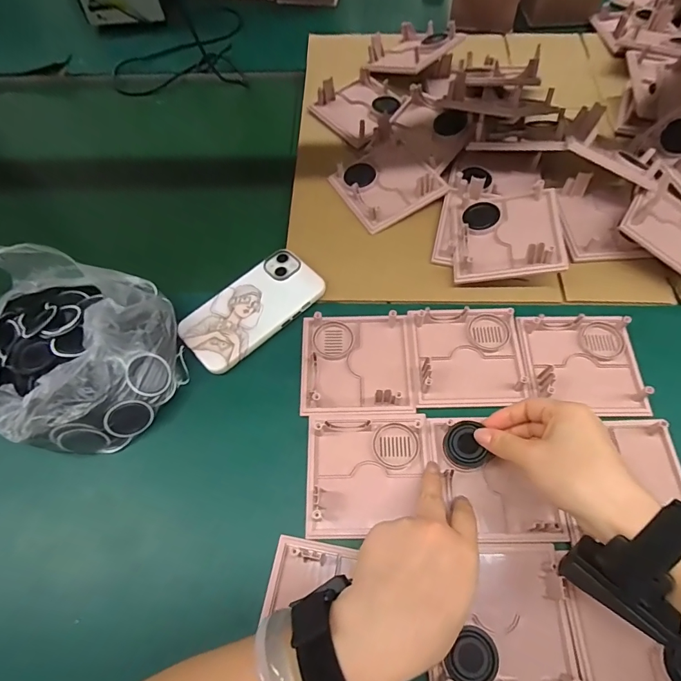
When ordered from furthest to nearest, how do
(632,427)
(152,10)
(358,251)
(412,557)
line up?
(152,10), (358,251), (632,427), (412,557)

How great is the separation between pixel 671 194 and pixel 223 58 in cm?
63.9

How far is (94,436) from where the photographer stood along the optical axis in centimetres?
35.7

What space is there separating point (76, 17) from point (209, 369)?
72.6 cm

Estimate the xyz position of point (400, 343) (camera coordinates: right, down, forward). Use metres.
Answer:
(0.060, 0.006, 0.409)

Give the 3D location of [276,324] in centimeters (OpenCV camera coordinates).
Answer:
(-6.5, -1.3, 42.0)

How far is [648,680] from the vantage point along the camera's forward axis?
0.261 m

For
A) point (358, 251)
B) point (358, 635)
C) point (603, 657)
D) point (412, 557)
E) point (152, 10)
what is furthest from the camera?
point (152, 10)

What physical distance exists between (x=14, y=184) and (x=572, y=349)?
1314 mm

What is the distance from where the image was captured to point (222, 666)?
21.7 centimetres

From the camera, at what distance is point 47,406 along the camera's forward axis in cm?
33.9

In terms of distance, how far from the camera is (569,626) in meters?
0.277

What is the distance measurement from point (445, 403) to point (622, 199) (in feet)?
1.125

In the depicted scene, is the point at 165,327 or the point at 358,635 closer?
the point at 358,635

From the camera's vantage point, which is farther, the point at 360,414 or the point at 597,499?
the point at 360,414

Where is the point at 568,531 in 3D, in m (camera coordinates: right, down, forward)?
(0.187, 0.158, 0.312)

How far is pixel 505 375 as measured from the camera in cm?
38.7

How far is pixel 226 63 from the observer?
26.39 inches

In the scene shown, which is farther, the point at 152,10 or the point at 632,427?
the point at 152,10

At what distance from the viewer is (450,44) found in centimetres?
60.6

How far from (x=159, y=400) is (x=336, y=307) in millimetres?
195

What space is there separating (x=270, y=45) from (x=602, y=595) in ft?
2.744

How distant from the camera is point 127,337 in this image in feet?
1.218
